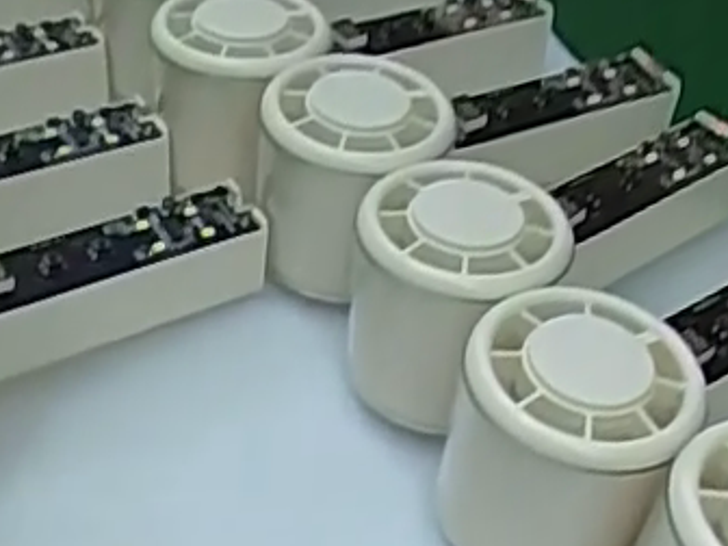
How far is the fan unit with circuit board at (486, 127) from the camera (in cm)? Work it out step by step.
Edges: (269, 271), (657, 63)
True size ≈ 13.9 cm
Size in pixels = √((657 − 269)² + (271 − 63)²) = 440 px
Focal length ≈ 1270 px
Depth = focal length × true size / size in pixels = 1270 × 13.9 / 440 = 40.1 cm
